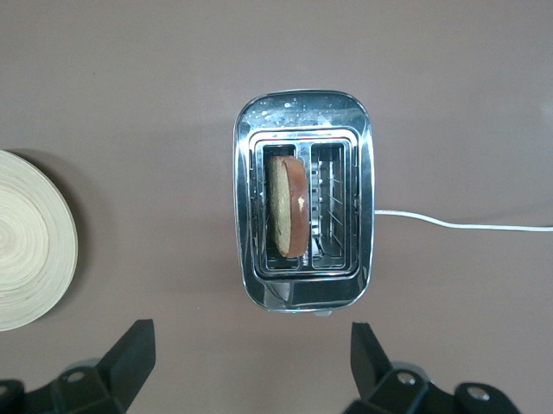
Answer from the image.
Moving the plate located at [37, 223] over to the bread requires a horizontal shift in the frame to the right.
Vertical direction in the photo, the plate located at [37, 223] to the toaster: up.
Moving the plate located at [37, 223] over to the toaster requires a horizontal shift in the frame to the right.
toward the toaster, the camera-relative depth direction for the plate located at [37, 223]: closer
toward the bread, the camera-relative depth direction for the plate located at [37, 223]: closer
